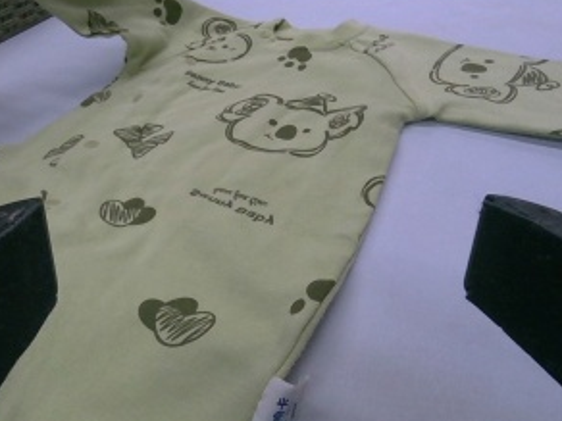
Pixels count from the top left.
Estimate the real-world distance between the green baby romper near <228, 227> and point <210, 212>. Measured point to point, the green baby romper near <228, 227> and point <210, 212> are 16 mm apart.
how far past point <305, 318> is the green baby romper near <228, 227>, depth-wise The additional distance from the camera to the green baby romper near <228, 227>, beyond point <305, 318>, is 41 mm.
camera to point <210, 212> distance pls Point <210, 212> appears at a camera distance of 220 mm.
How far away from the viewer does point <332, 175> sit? The depth of point <332, 175> is 233 mm.
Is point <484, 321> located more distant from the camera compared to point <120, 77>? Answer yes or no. No
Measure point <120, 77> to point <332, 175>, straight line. The vector from point <120, 77> to point <332, 175> has a length of 222 mm.
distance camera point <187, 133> Measured from the camera, point <187, 133> is 275 mm away.
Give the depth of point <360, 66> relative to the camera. The distance from the camera to point <360, 66> is 318 mm.
